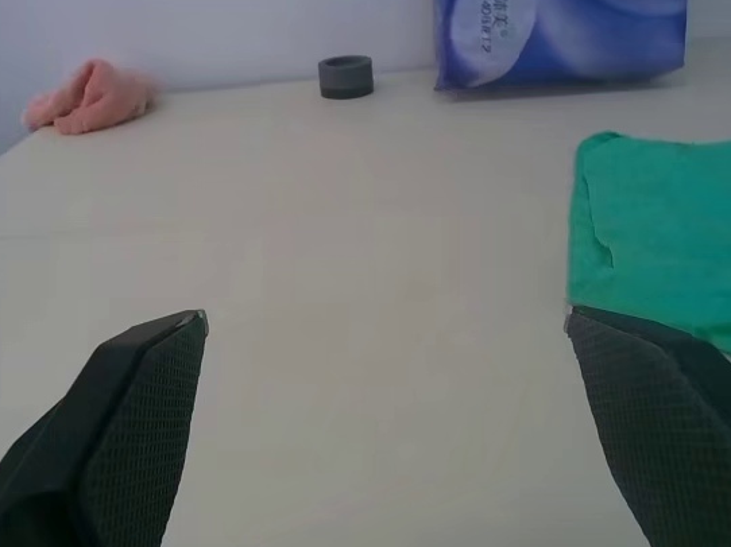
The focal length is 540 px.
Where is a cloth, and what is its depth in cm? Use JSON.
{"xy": [101, 94], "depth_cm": 57.9}
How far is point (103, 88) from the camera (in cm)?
57.8
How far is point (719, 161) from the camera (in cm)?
36.2
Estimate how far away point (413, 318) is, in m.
0.263
